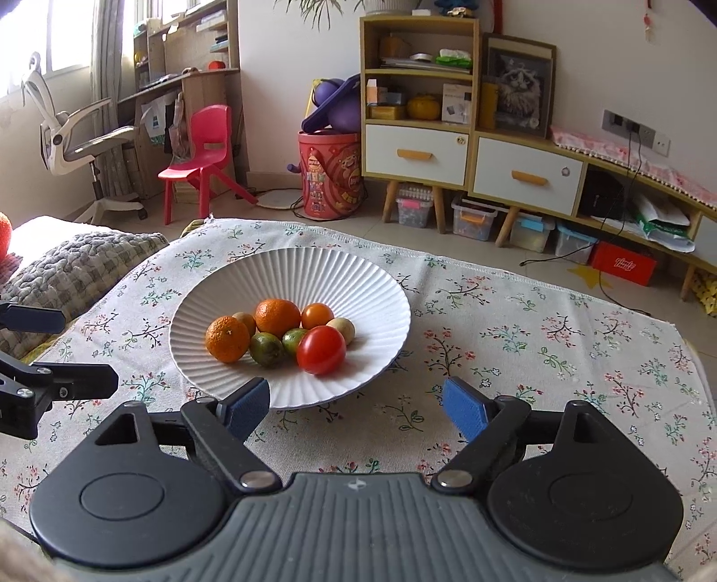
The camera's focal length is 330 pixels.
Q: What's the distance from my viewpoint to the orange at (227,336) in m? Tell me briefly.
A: 0.240 m, roughly.
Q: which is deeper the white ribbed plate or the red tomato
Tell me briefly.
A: The white ribbed plate, I'd say.
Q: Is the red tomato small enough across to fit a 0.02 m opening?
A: no
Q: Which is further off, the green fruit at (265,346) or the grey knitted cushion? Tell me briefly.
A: The grey knitted cushion lies farther out.
